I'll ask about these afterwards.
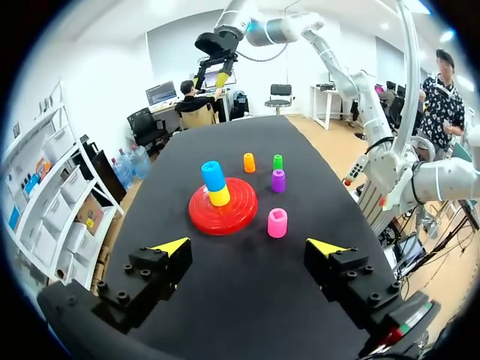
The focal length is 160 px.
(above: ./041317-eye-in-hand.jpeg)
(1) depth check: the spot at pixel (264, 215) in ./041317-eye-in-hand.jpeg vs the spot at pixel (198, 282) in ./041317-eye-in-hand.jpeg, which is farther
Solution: spot at pixel (264, 215) in ./041317-eye-in-hand.jpeg
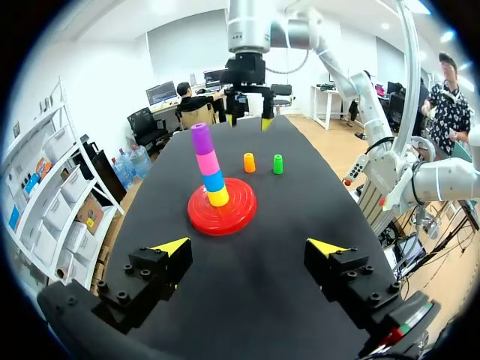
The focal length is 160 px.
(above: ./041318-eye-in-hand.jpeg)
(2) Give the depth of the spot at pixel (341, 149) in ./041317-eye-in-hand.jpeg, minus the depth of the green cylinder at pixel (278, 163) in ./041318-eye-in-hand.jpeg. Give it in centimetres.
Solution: 156.9
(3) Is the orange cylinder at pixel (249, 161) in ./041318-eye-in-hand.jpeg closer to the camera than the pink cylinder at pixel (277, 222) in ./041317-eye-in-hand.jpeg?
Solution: No.
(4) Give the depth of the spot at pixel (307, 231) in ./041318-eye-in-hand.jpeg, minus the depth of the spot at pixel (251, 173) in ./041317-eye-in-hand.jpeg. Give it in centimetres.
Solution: -17.5
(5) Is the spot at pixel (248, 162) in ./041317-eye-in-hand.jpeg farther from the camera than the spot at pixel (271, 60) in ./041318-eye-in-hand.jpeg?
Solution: No.
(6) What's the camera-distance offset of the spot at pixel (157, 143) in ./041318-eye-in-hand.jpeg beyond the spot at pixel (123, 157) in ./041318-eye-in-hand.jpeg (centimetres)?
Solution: 73.9
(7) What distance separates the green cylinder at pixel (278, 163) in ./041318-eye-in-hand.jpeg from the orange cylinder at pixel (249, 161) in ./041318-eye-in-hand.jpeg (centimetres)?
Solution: 8.6
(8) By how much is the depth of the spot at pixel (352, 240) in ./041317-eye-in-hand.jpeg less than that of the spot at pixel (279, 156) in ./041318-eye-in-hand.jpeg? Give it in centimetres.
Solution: 17.3
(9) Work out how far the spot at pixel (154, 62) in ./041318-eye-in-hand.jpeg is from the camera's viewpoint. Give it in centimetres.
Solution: 227.6
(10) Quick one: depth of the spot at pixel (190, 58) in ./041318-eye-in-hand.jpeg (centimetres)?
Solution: 242.6
